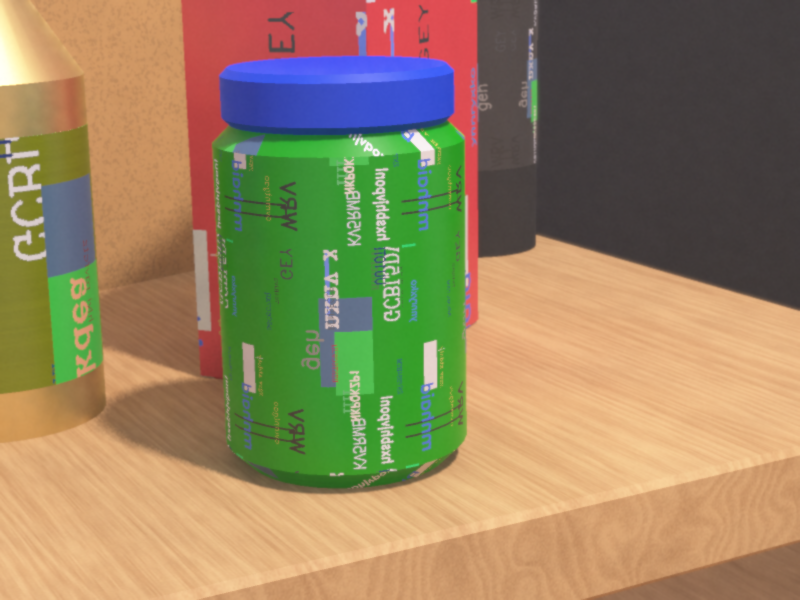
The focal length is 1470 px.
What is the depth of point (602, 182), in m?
3.113
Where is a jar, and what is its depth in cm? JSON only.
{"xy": [341, 268], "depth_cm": 37.2}
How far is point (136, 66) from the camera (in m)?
0.617
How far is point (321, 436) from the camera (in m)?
0.383
